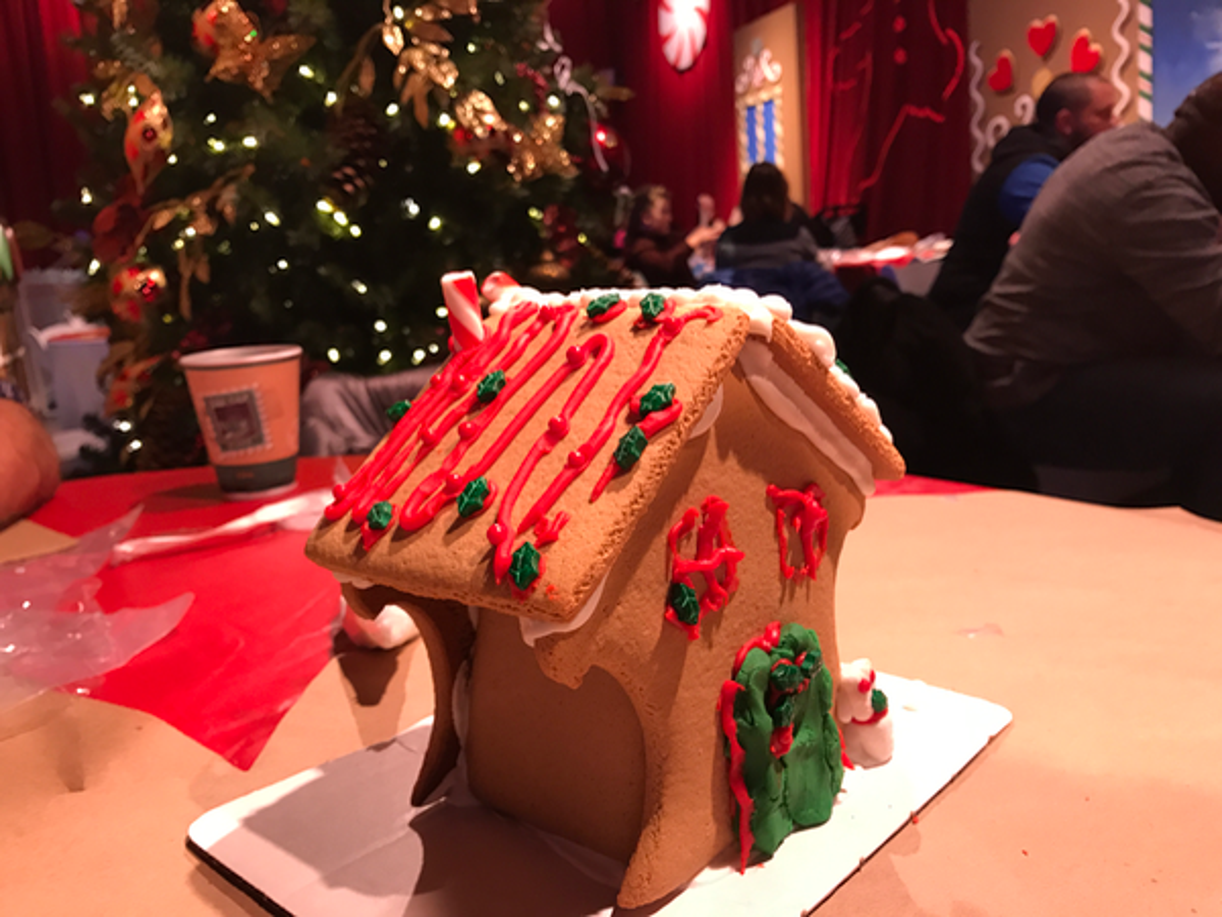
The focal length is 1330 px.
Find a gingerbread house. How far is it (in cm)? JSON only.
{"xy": [624, 565], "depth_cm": 43.3}
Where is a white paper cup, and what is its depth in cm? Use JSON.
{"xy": [249, 414], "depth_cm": 80.5}
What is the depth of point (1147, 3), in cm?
92.8
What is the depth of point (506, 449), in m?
0.45
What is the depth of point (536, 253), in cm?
106.7
